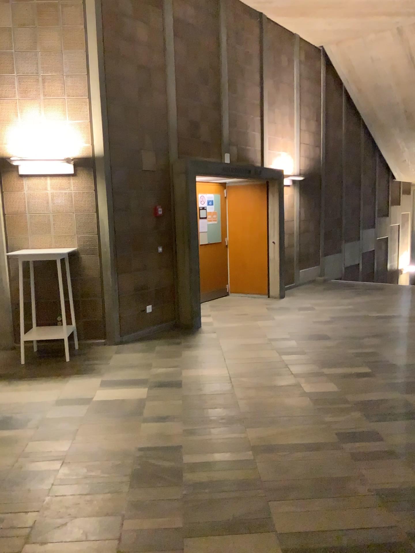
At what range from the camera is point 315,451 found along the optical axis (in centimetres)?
294

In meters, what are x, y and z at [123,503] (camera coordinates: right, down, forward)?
(-0.45, 1.25, 2.47)

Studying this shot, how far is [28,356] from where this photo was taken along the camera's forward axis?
4.86 meters

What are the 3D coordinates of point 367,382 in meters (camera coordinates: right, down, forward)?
(1.42, 0.99, 4.05)

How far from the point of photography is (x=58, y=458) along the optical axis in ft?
9.61

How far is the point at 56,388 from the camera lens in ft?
13.4

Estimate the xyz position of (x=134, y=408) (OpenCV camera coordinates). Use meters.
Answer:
(-0.58, 1.10, 3.65)

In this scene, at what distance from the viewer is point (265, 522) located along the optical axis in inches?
90.4

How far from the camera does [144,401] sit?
378 centimetres

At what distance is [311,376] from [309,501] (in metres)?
1.89

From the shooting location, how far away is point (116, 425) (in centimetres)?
336

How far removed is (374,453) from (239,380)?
1538mm

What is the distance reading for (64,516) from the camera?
237cm

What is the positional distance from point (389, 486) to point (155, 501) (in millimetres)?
1297

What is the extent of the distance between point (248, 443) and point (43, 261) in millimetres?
3065

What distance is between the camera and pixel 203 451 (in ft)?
9.79
